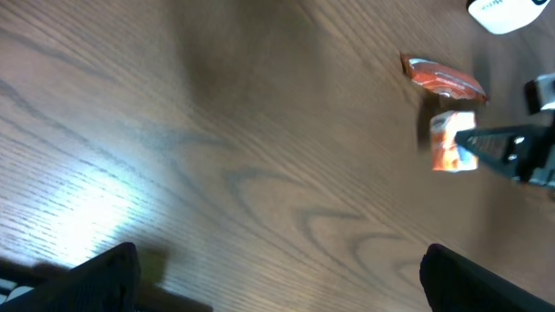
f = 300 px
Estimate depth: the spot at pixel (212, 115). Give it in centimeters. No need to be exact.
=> Approximately 34 centimeters.
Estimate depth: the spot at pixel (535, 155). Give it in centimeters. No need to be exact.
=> Approximately 32 centimeters.
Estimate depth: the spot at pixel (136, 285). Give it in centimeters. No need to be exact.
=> Approximately 10 centimeters.
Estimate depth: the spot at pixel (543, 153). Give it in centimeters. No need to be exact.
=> Approximately 31 centimeters.
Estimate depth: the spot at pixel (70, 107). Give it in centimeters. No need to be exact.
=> Approximately 29 centimeters.
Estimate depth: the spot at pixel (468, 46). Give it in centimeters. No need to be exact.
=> Approximately 47 centimeters.
